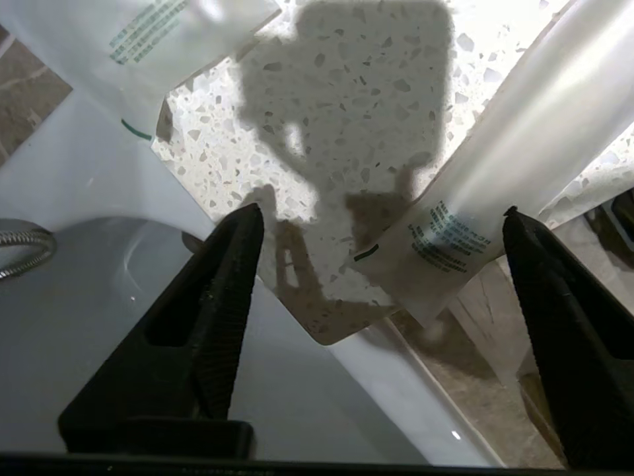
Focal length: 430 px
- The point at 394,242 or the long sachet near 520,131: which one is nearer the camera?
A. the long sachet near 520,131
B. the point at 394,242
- A
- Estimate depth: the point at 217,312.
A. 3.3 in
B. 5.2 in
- A
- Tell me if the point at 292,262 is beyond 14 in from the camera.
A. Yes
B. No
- B
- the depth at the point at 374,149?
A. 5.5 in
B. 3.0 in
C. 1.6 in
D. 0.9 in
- A
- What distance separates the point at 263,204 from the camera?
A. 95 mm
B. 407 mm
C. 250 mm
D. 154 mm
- D
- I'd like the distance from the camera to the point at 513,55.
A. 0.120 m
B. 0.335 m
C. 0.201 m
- A
